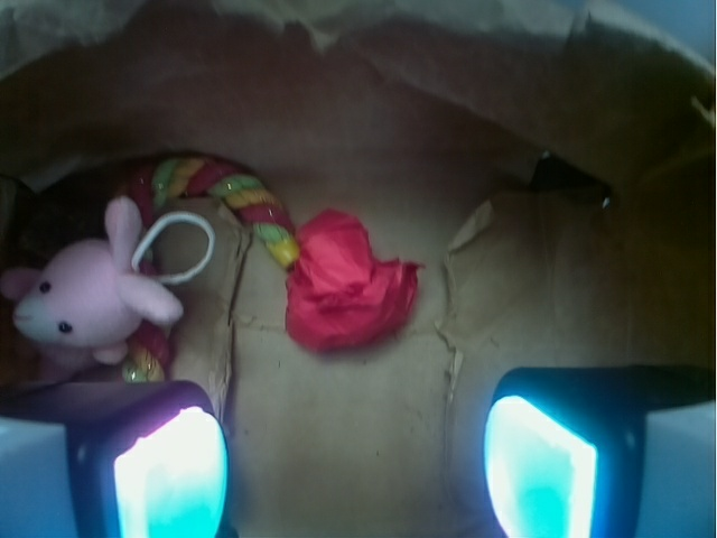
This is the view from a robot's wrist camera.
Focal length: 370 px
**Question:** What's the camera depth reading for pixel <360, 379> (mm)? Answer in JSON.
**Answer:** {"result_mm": 178}

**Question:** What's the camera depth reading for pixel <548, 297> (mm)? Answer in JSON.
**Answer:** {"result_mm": 174}

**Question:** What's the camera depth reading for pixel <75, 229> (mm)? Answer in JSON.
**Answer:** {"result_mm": 153}

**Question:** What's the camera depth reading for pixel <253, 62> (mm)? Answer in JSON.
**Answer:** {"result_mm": 123}

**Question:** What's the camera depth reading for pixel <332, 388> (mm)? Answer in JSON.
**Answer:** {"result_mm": 177}

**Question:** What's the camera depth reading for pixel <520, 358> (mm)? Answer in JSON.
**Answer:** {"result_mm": 176}

